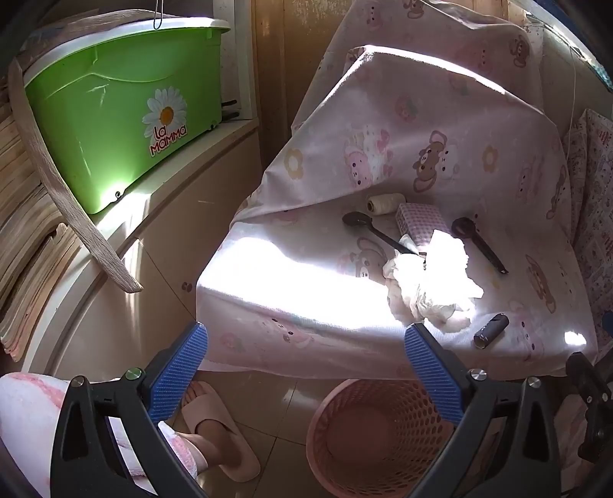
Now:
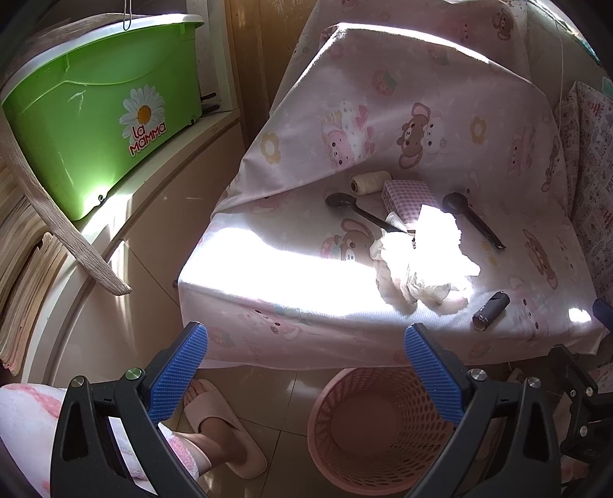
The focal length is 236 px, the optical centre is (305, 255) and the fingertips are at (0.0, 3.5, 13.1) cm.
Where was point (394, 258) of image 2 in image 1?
[405, 277]
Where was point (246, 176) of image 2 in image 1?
[268, 188]
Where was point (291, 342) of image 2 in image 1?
[301, 351]
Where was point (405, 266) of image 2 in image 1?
[415, 286]
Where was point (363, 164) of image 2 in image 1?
[380, 186]
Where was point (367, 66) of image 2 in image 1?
[391, 91]
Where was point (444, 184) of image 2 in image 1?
[455, 208]
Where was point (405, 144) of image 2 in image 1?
[421, 168]
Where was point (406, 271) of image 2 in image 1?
[416, 290]
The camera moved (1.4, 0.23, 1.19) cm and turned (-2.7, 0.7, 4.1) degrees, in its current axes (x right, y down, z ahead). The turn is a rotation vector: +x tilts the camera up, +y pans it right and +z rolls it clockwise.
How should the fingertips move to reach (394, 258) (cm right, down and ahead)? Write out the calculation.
In image 1: (405, 277)
Lens distortion: small
With the camera's turn undone = (405, 277) rotated by (2.7, -0.7, -4.1) degrees = (402, 259)
Parallax in x = 402 - 394 = 8 px, too small to triangulate
Depth by eye ≈ 18.1 cm
Right of the camera ≈ 7.2 cm
Down from the camera ≈ 0.2 cm
Offset = (right, down, depth) - fingertips = (7.2, 0.2, 18.1) - (0.0, 3.5, 13.1) = (7.2, -3.3, 5.0) cm
Between the fingers? no
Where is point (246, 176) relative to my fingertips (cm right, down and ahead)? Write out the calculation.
In image 1: (268, 188)
Lens distortion: too large to triangulate
Depth by eye ≈ 25.0 cm
Right of the camera ≈ -6.6 cm
Down from the camera ≈ -9.0 cm
Offset = (right, down, depth) - fingertips = (-6.6, -9.0, 25.0) - (0.0, 3.5, 13.1) = (-6.6, -12.5, 11.9) cm
Between the fingers? no
